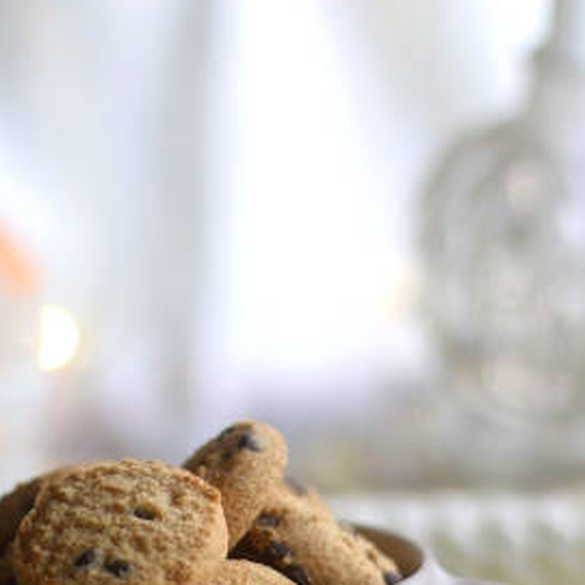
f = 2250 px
the stack of cookies range from camera	45.0 centimetres.
